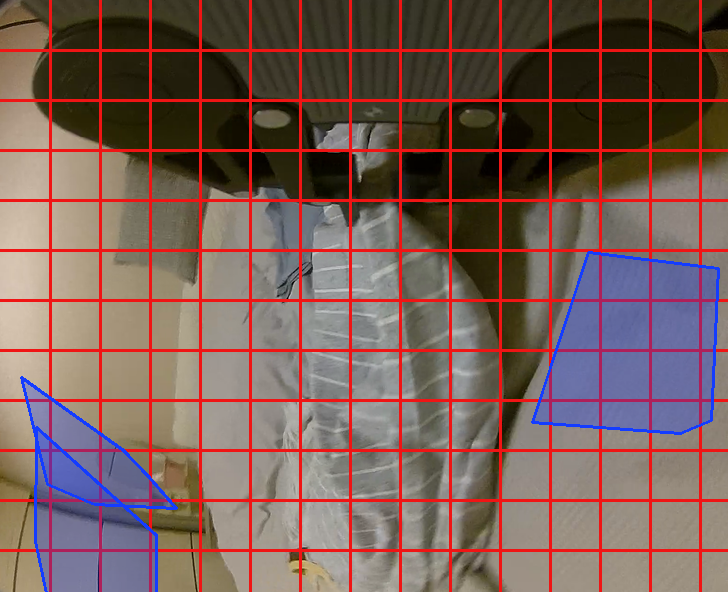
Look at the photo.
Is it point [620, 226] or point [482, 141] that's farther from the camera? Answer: Point [620, 226].
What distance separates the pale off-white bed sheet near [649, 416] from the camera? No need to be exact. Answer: 71 mm.
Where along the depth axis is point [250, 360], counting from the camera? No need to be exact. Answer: 587 mm.
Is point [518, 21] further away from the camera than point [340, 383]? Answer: Nope.
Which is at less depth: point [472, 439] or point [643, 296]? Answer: Point [643, 296].
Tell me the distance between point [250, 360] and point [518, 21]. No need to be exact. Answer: 613 mm.
